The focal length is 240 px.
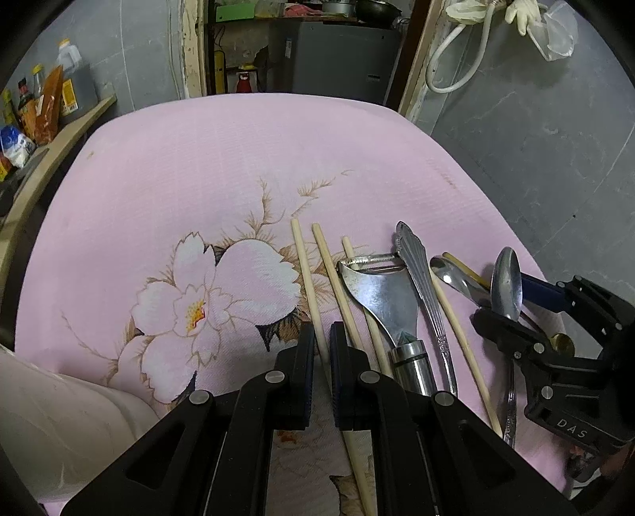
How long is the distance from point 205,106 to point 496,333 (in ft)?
1.177

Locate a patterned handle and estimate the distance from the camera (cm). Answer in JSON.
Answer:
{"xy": [412, 245], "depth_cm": 14.8}

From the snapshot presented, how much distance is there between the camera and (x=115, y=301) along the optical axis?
0.109 meters

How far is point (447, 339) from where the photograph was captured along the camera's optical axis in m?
0.125

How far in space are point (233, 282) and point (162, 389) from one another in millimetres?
71

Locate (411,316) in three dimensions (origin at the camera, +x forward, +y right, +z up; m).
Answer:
(0.129, 0.052, -0.027)

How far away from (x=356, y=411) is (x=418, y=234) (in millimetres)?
134

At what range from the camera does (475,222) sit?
0.592 feet

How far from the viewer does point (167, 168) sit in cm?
16.5

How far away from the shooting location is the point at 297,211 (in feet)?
0.522

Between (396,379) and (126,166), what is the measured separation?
27.5 cm

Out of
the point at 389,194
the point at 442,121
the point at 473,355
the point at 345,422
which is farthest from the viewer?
the point at 442,121

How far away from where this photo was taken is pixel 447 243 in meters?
0.164

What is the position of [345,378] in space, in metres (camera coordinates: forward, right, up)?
(0.081, 0.009, -0.039)

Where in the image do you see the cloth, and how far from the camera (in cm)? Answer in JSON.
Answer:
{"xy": [237, 158], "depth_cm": 17.9}

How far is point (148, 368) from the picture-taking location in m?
0.096

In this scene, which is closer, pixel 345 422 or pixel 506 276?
pixel 345 422

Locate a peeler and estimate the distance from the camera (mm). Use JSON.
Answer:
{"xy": [377, 285], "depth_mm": 136}

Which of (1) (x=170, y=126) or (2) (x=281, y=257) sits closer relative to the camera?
(2) (x=281, y=257)

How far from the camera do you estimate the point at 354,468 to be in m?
0.086
